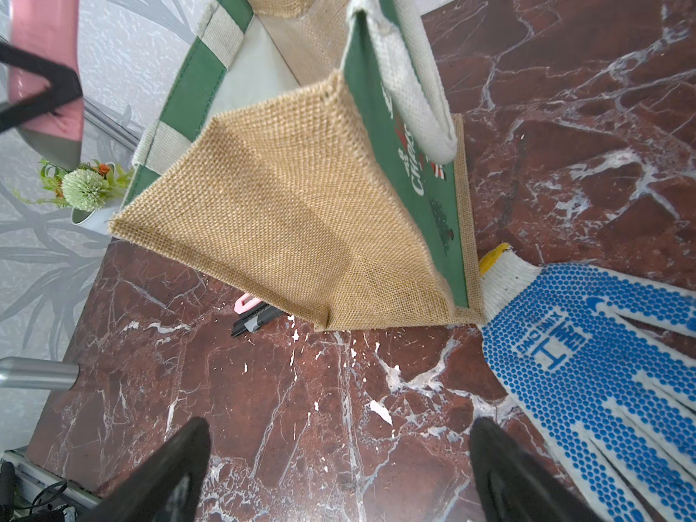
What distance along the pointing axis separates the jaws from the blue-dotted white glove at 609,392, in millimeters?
approx. 93 millimeters
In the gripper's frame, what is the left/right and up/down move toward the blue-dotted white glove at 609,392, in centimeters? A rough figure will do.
20 centimeters to the right, 9 centimeters down
